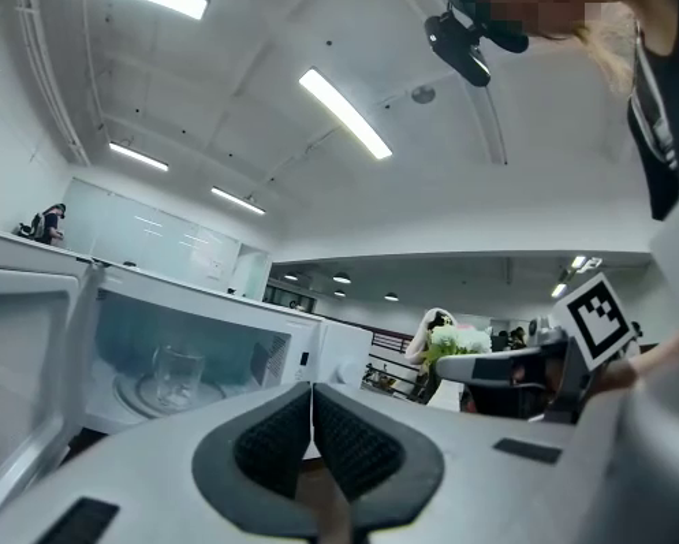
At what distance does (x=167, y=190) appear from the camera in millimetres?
3618

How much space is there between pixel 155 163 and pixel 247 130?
1886 mm

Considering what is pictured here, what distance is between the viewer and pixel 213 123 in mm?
2889

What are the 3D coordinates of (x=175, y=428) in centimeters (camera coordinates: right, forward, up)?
(-5.5, 4.6, -5.5)

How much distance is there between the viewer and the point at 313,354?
1.035 ft

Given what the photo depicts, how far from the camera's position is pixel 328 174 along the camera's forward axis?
401.0 centimetres

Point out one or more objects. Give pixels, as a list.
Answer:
- clear glass cup [178, 373]

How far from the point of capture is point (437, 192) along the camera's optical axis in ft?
9.827

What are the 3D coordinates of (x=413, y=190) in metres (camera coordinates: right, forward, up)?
(1.245, 3.301, 1.348)

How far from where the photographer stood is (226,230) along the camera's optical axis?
4.721 m

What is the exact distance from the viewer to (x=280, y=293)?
5806 mm

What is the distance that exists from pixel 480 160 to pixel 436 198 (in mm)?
927

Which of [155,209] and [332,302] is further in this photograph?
[332,302]

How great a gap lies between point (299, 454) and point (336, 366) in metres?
0.237

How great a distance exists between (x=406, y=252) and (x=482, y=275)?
325.4 centimetres

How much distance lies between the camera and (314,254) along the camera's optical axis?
4622 mm

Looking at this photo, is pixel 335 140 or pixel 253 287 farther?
pixel 253 287

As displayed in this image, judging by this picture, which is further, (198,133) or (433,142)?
(198,133)
